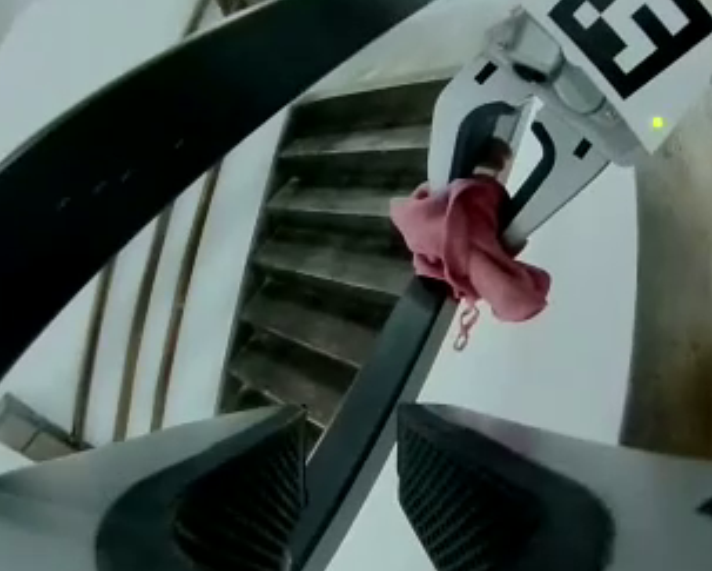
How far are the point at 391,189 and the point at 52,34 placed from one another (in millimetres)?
1510

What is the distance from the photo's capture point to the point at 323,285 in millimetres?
1448

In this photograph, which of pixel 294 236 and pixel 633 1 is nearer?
pixel 633 1

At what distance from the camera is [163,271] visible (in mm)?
1521

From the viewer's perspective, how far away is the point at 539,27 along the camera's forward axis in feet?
0.40

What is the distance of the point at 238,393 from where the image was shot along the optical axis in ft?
5.41

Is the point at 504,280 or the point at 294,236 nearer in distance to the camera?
the point at 504,280

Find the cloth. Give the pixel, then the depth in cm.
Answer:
(471, 257), 20.3 cm

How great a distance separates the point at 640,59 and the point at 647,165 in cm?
63.6

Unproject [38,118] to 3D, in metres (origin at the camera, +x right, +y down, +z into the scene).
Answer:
(-1.201, -0.588, 0.986)

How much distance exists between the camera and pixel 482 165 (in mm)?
222

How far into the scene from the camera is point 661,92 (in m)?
0.10

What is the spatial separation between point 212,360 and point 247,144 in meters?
1.13

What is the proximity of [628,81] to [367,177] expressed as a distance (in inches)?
56.41

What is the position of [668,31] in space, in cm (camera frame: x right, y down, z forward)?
(12.3, -9.5, 9.0)

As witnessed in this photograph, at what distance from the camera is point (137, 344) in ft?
4.87

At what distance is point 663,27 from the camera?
3.56 inches

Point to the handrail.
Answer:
[388,372]

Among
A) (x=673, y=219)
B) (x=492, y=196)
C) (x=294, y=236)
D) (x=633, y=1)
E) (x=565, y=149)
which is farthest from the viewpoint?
(x=294, y=236)
